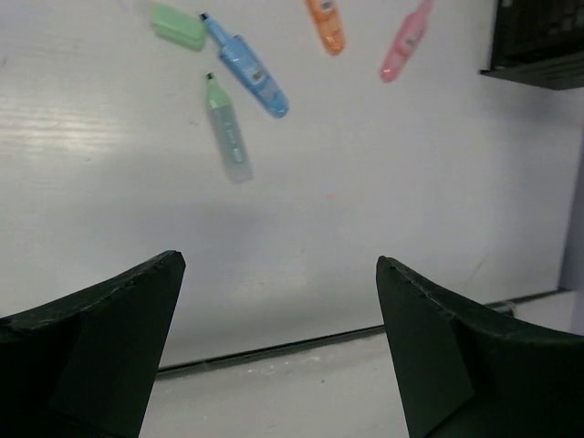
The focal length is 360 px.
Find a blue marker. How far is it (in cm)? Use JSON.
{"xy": [235, 54], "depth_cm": 32.6}
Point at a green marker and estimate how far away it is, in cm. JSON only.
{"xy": [220, 107], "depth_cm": 32.9}
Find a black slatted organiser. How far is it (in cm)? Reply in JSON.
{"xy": [538, 38], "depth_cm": 42.2}
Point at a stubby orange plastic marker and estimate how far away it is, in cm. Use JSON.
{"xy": [331, 26], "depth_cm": 36.6}
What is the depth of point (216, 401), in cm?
38.2
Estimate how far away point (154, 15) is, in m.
0.292
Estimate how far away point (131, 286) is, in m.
0.106
